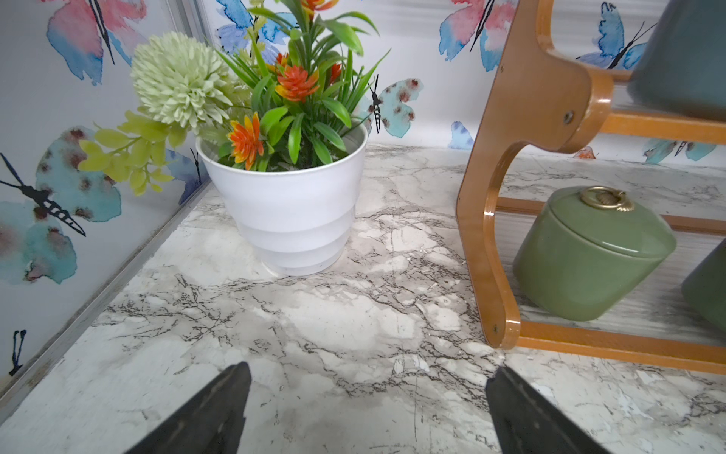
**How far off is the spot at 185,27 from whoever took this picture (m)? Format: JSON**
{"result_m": 0.368}

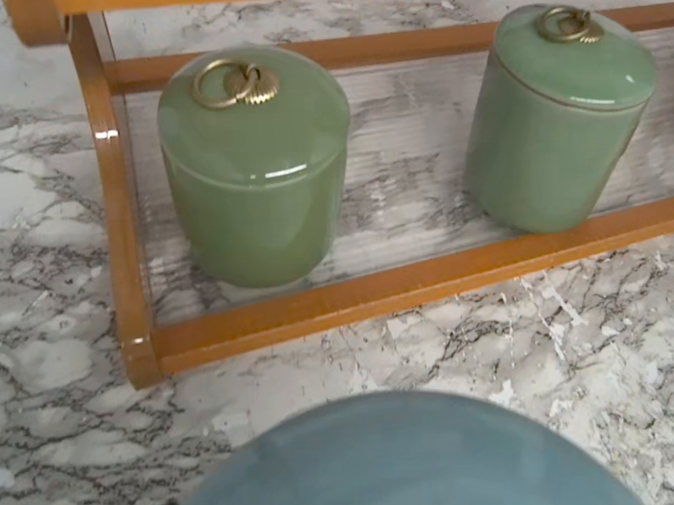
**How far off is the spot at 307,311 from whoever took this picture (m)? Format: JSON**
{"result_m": 0.263}

